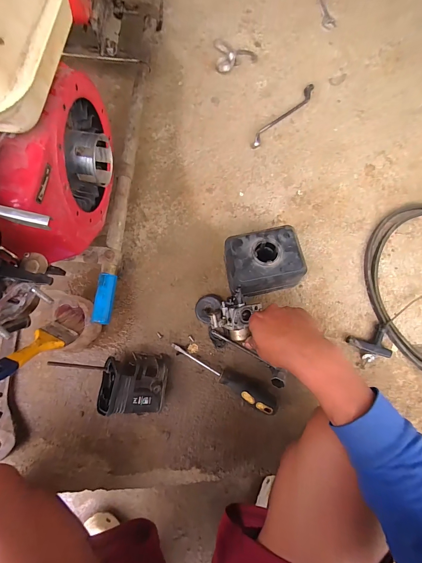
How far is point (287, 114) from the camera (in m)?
0.586
